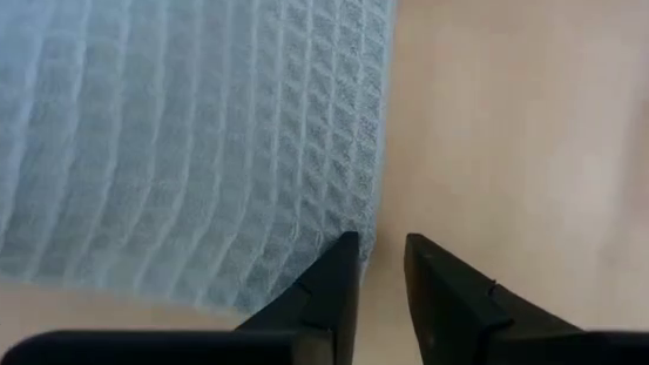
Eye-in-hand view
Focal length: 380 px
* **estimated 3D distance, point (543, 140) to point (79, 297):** 130 millimetres.
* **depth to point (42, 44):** 86 millimetres.
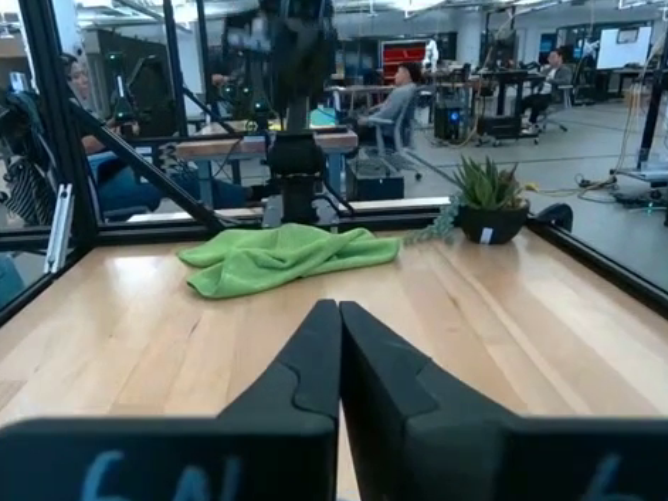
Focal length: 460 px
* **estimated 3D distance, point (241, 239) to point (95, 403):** 354 millimetres.
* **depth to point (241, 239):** 686 millimetres.
